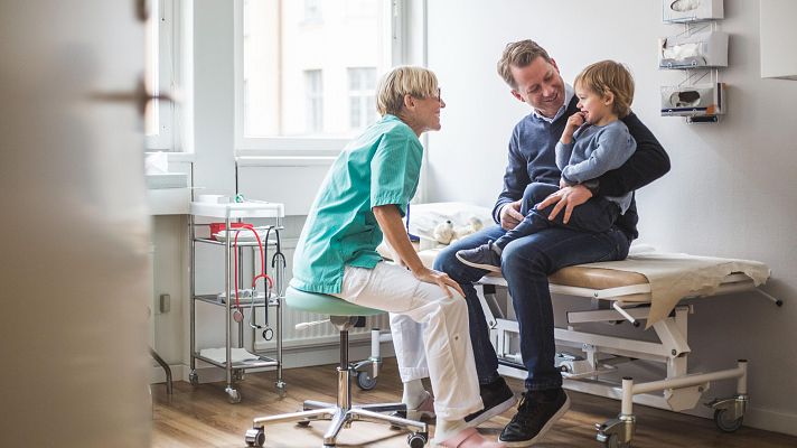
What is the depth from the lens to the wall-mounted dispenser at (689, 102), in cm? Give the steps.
Edge pixels: (661, 104), (725, 102)
True size parallel to the image plane: about 21.5 cm
Size in pixels = sqrt((725 - 661)^2 + (104 - 102)^2) = 64 px
Focal length: about 940 px
Depth = focal length * true size / size in pixels = 940 * 21.5 / 64 = 315.8 cm
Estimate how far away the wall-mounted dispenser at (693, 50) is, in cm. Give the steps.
Edge pixels: (658, 53), (728, 50)
True size parallel to the image plane: about 22.9 cm
Size in pixels = sqrt((728 - 658)^2 + (53 - 50)^2) = 70 px
Depth = focal length * true size / size in pixels = 940 * 22.9 / 70 = 307.5 cm
